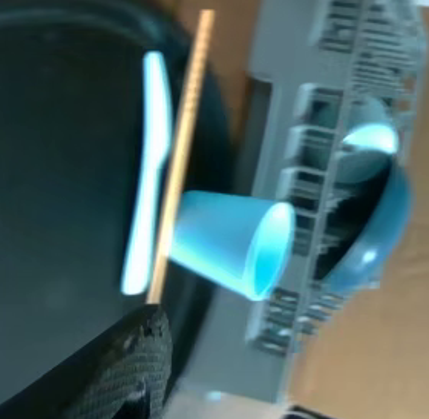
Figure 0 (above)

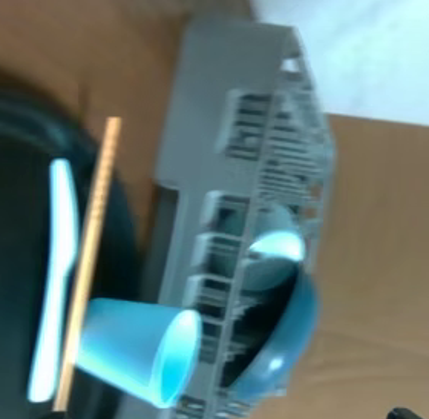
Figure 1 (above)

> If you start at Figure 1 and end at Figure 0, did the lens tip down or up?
Down
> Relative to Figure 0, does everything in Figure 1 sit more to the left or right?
Left
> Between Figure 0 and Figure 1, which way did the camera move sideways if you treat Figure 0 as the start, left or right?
Right
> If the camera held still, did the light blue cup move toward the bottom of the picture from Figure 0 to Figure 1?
Yes
